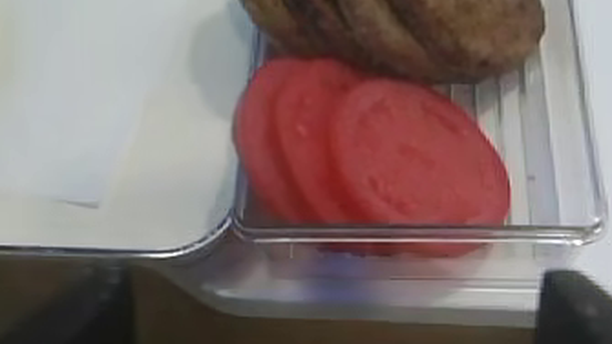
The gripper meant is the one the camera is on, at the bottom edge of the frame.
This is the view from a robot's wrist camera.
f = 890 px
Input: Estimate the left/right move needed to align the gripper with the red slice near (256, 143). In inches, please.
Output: 1.1 inches to the left.
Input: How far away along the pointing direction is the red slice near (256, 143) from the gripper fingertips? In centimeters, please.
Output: 20.1 centimeters.
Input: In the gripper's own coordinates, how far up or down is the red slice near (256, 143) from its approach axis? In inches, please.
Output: 2.0 inches down.
